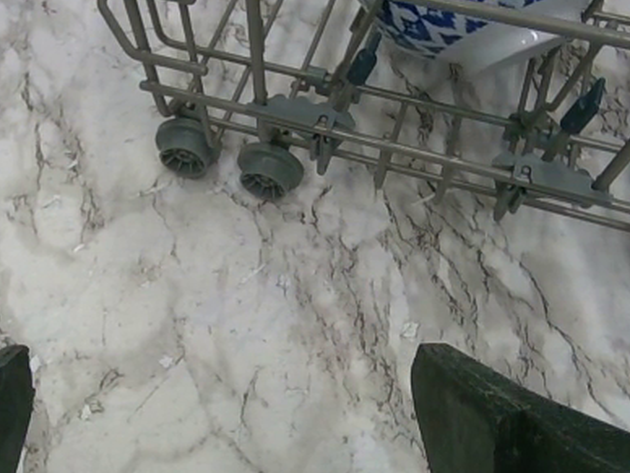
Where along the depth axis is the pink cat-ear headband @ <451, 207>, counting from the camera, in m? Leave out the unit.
not visible
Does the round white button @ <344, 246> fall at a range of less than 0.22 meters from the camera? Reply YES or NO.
not in this picture
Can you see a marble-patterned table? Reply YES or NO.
YES
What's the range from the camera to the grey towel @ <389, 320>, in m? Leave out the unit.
grey towel not found
